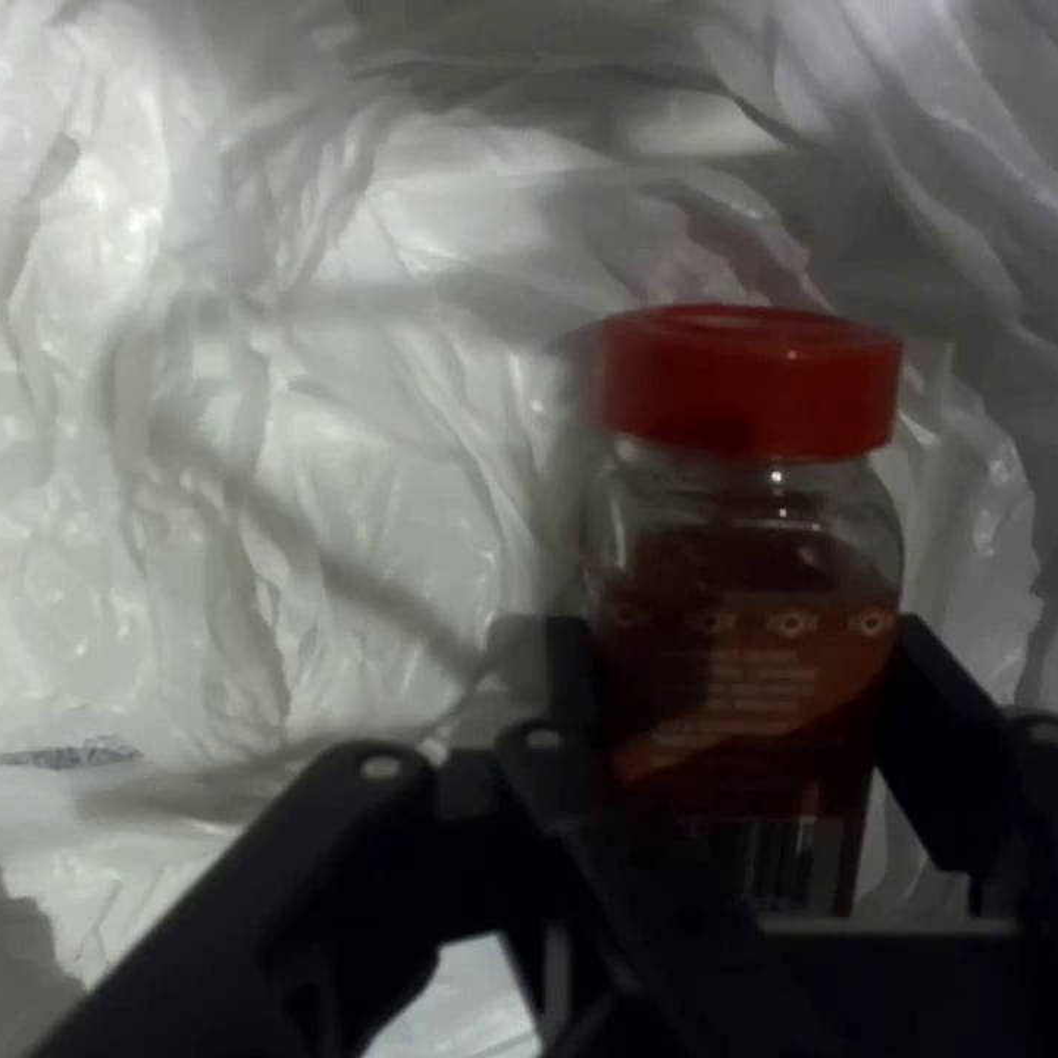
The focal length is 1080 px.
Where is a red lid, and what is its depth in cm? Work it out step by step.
Location: (731, 379)
Opposite edges: (599, 367), (896, 397)
Size in pixels = sqrt((896 - 599)**2 + (397 - 367)**2) = 299 px
Actual size ~ 4.0 cm
Depth = focal length * actual size / size in pixels = 1080 * 4.0 / 299 = 14.4 cm
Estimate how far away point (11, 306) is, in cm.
17.0
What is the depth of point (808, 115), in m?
0.148
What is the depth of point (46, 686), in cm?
18.9
